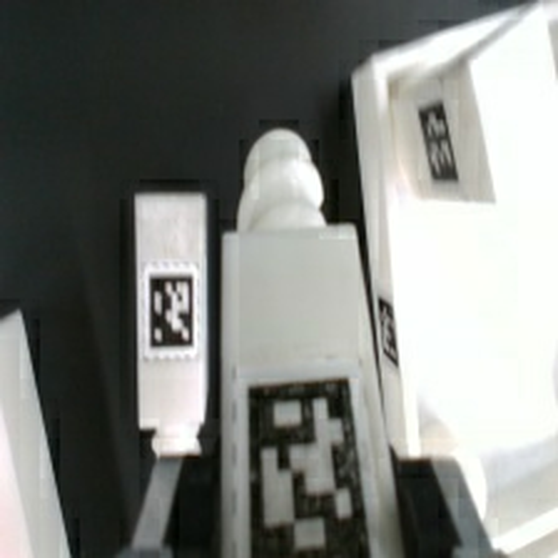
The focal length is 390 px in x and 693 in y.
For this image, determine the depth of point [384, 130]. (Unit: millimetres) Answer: 197 millimetres
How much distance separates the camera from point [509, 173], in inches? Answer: 5.7 inches
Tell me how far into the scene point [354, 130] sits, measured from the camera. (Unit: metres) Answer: 0.221 metres
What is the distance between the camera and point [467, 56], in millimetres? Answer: 146 millimetres
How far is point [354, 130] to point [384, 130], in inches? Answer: 1.1 inches
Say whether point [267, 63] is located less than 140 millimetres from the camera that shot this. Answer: No
